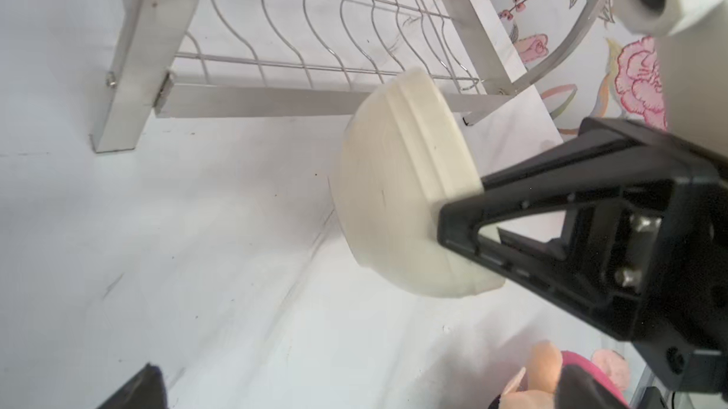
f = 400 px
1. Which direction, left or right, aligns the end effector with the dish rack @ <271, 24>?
left
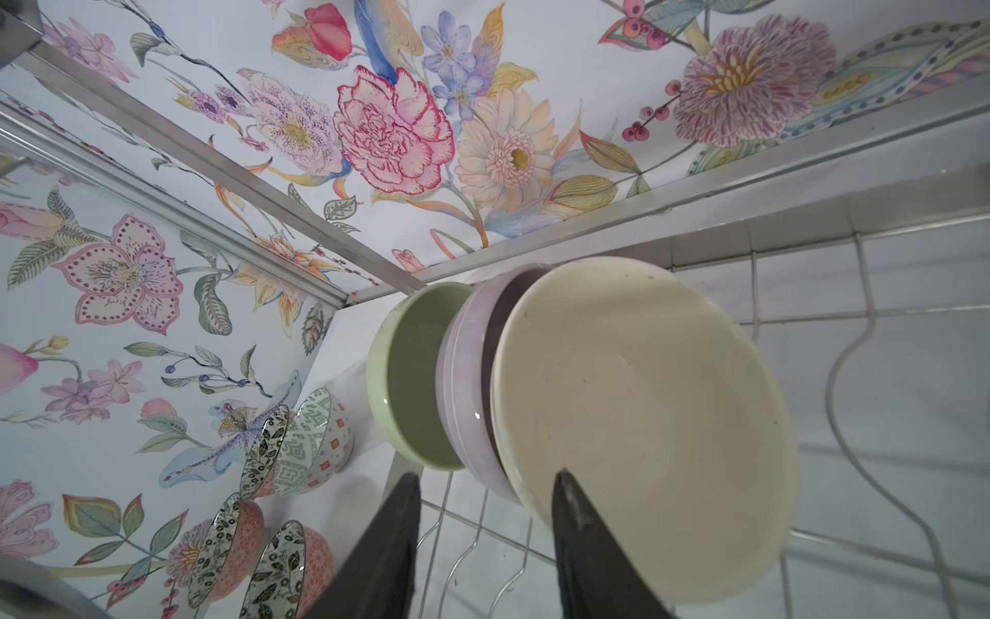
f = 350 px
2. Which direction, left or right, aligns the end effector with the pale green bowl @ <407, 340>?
left
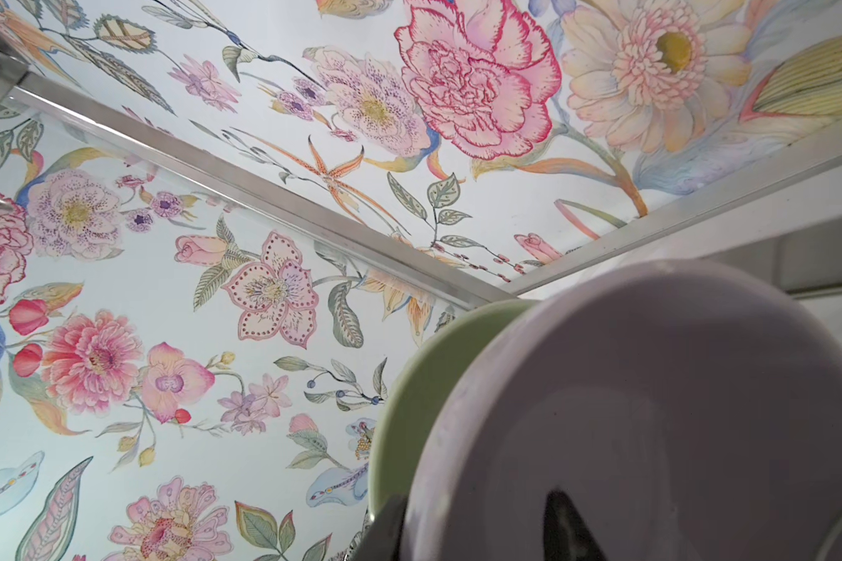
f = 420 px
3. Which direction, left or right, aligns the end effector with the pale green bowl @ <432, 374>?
left
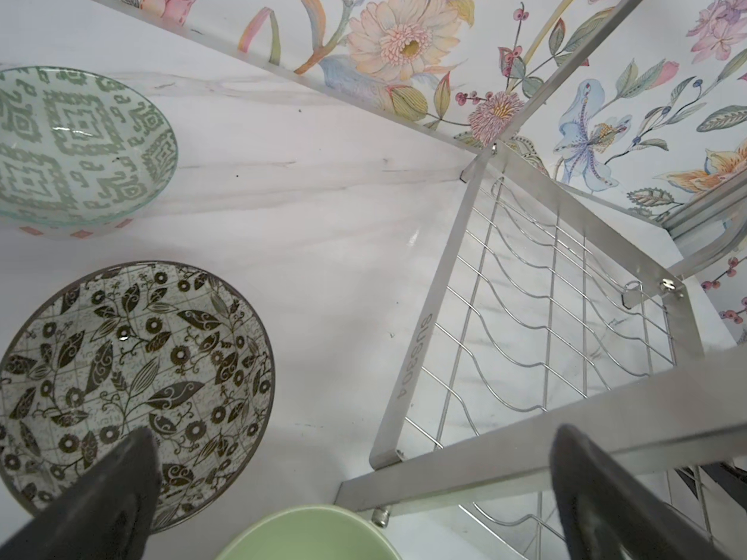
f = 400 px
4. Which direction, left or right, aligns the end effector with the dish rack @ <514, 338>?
right
